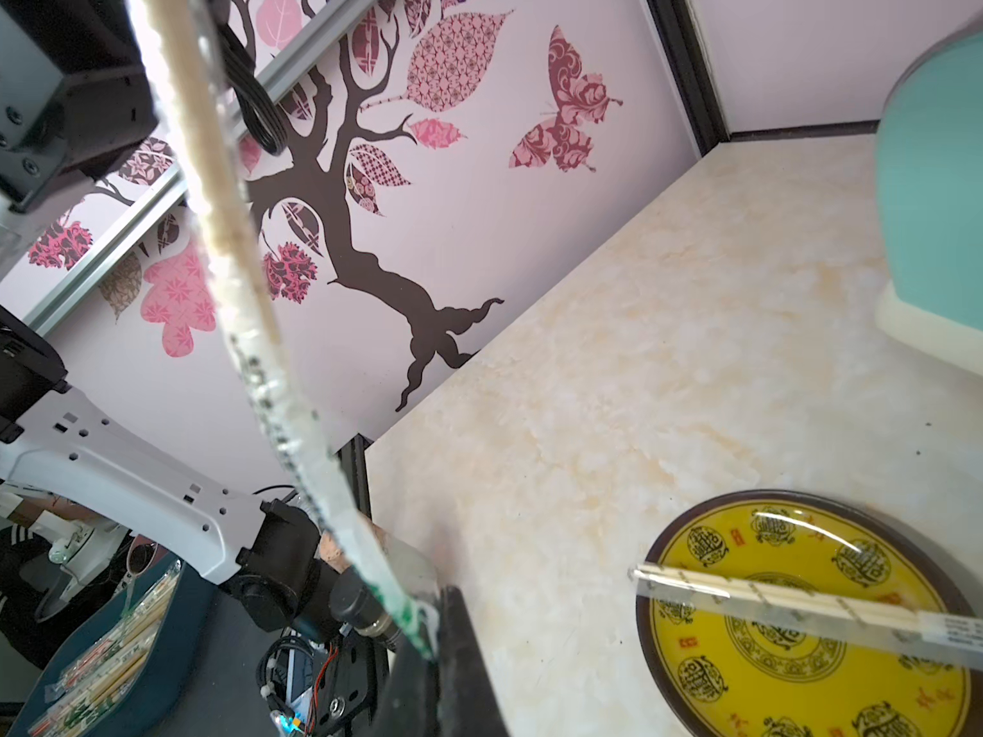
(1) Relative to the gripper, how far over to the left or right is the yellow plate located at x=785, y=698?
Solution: Right: 182 millimeters.
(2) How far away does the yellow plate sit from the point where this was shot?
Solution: 227 millimeters.
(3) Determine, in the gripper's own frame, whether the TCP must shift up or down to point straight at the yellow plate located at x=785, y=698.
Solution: Down.
